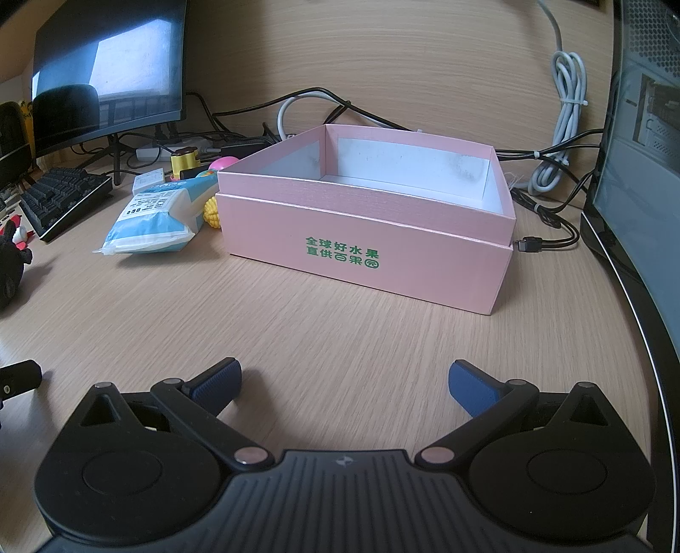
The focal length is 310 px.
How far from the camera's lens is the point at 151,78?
335mm

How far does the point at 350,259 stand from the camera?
203mm

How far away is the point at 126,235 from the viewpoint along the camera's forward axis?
0.694 ft

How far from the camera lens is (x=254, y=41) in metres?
0.386

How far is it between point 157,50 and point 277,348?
1.525 ft

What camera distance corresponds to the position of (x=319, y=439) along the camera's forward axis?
0.128 metres

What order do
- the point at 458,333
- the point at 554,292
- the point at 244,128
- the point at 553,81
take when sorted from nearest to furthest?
1. the point at 458,333
2. the point at 554,292
3. the point at 553,81
4. the point at 244,128

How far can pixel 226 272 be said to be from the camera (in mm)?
224

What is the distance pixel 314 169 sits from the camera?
13.30 inches

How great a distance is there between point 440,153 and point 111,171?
22.94 inches

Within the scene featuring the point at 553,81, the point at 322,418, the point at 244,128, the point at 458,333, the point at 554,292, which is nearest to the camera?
the point at 322,418

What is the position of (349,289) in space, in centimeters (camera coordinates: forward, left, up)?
(21.0, -0.3, -0.2)

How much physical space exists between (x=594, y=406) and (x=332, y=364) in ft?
0.408

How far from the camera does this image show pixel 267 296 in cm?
20.4

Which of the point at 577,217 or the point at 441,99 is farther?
the point at 441,99

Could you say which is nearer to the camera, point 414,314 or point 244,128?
point 414,314

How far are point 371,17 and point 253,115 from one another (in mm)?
255

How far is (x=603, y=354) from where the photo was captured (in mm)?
159

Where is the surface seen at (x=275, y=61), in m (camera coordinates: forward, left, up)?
(0.400, 0.109, 0.351)

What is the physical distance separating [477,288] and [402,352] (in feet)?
0.204

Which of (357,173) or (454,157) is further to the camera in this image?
(357,173)

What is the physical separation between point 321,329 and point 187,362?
0.080 m

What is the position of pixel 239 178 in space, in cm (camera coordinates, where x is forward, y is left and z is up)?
(19.8, 7.2, 7.3)
